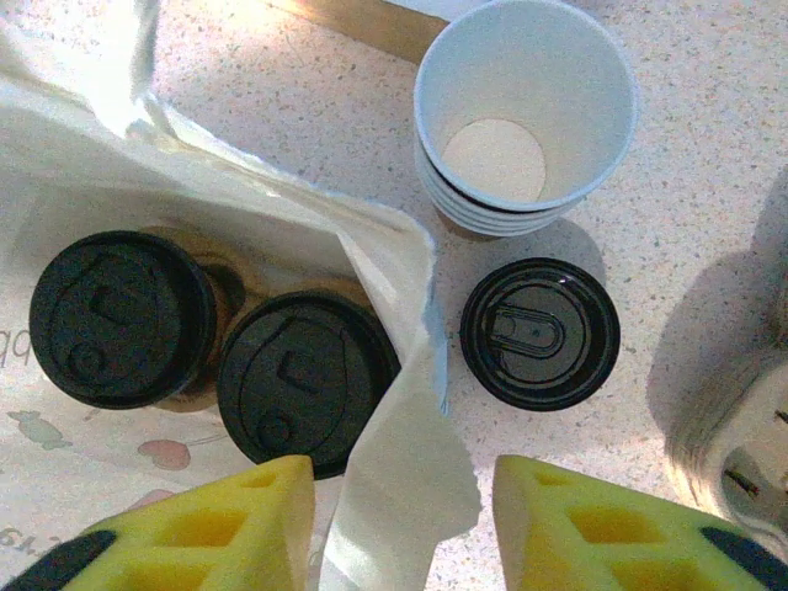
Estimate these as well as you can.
Q: Tell me whether the jaws would still fall short of the black lid seen at [539, 333] once pushed 3 in along their axis. (yes/no)
A: Yes.
Q: Distance from the end of the fingers to the bag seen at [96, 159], please. Use inches.
A: Approximately 7.6 in.
Q: For the next grasp on the black lid seen at [539, 333], shift left or shift right?
A: Right.
